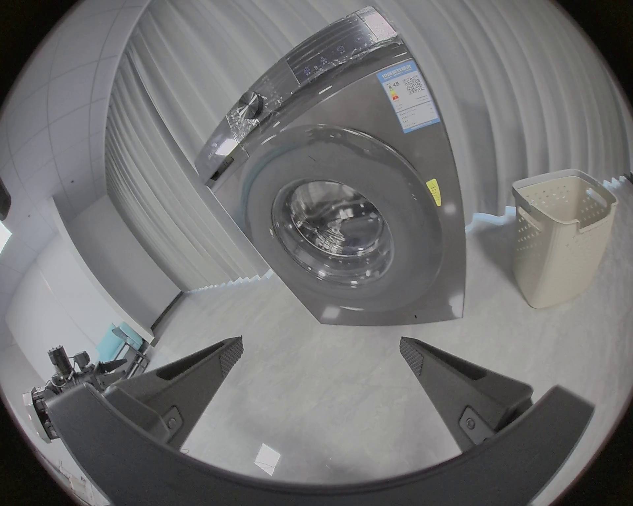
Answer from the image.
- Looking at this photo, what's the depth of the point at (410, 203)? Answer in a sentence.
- In camera coordinates, the point at (410, 203) has a depth of 31.0 cm.
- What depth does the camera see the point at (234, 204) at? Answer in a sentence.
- Judging by eye, the point at (234, 204) is 47.0 cm from the camera.
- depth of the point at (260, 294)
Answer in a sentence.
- The point at (260, 294) has a depth from the camera of 136.3 cm.
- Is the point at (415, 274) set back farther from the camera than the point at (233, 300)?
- No
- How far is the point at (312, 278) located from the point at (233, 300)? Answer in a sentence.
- distance from the point at (312, 278) to the point at (233, 300) is roughly 134.4 cm
